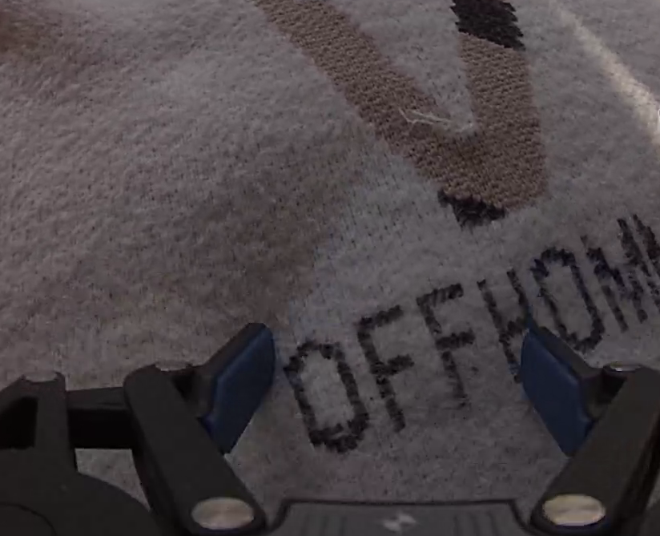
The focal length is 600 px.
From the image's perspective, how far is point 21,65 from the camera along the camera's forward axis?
199mm

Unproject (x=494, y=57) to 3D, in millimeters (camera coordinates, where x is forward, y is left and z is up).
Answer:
(205, -60, 77)

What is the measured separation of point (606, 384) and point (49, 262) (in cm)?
15.1

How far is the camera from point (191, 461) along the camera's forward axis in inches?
3.01

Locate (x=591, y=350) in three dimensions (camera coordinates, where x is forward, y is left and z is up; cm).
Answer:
(16.5, -7.7, -2.6)

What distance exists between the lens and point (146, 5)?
0.706ft

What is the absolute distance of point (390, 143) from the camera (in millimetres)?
187

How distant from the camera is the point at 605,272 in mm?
174

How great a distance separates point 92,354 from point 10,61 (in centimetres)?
12.5

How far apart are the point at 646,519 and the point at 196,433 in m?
0.061

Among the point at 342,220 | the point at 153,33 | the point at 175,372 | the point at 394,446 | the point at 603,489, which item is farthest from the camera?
the point at 153,33

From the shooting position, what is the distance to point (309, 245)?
0.173 metres

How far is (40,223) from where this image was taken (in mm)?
171

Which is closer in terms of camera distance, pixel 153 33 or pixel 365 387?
pixel 365 387

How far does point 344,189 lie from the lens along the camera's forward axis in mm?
180

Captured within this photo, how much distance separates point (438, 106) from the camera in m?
0.194

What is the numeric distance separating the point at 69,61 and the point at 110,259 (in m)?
0.086

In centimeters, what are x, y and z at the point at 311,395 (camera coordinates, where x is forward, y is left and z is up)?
(15.7, 0.5, -3.4)

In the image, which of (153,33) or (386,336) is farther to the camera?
(153,33)

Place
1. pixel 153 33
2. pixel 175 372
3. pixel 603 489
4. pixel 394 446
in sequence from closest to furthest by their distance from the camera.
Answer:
pixel 603 489, pixel 175 372, pixel 394 446, pixel 153 33

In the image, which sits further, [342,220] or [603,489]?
[342,220]

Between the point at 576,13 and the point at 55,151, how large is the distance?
0.691 ft
